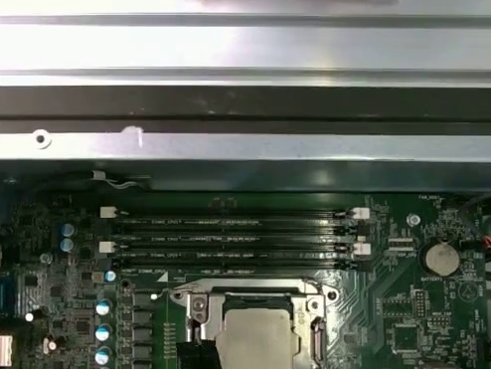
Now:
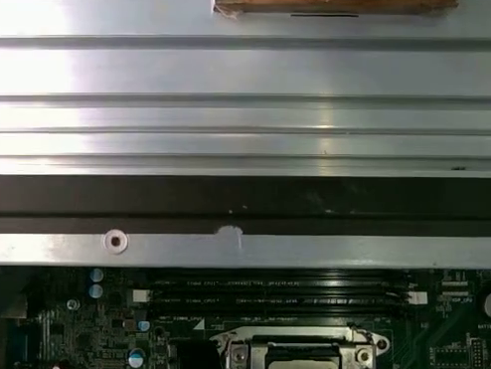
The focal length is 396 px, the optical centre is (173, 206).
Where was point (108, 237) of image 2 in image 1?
[34, 135]
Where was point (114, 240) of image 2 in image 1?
[39, 138]
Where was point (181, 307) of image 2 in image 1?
[146, 261]
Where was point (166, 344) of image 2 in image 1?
[132, 295]
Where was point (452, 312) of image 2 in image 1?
[398, 266]
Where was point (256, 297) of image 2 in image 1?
[216, 251]
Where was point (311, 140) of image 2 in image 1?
hidden
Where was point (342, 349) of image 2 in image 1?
[294, 299]
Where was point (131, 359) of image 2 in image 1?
[98, 307]
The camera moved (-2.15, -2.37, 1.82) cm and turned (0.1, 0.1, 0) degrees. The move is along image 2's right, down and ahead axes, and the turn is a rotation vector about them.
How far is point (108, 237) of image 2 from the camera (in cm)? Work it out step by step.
Same point in image 1: (34, 135)
Lens distortion: small
With the camera's turn undone = (34, 135) rotated by (-0.1, -0.1, 0) degrees = (33, 136)
Shift in y = 136 - 237 = -101 px
Pixels from centre = 136 - 206 = -70 px
Depth = (focal length · move down - pixels from centre · move ahead) / shift = (396 · (-2.37) - (-70) · 1.82) / (-101) = (-938.52 - (-127.4)) / (-101) = -811.12 / (-101) = 8.0 cm
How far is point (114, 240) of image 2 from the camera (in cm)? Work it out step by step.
Same point in image 1: (39, 138)
Lens distortion: small
With the camera's turn undone = (39, 138) rotated by (-0.1, -0.1, 0) degrees = (38, 139)
Shift in y = 139 - 240 = -101 px
Pixels from centre = 139 - 206 = -67 px
Depth = (focal length · move down - pixels from centre · move ahead) / shift = (396 · (-2.37) - (-67) · 1.82) / (-101) = (-938.52 - (-121.94)) / (-101) = -816.58 / (-101) = 8.1 cm
